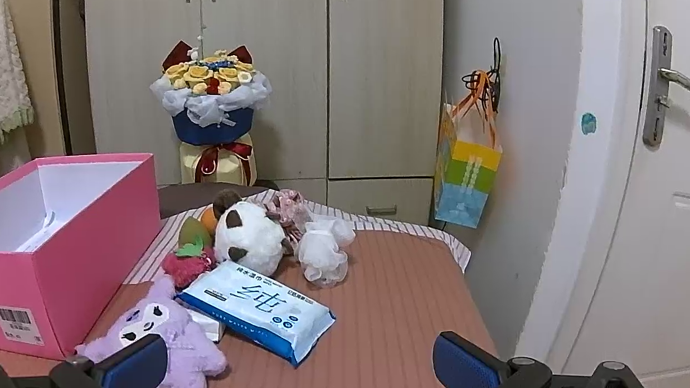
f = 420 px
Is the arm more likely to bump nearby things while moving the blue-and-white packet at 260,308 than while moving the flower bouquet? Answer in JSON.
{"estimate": "no"}
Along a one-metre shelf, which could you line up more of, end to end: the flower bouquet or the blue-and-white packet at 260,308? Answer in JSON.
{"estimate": "the blue-and-white packet"}
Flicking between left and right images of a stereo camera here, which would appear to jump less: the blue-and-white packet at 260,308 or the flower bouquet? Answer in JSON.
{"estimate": "the flower bouquet"}
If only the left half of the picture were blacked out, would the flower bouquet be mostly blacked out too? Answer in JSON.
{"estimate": "yes"}
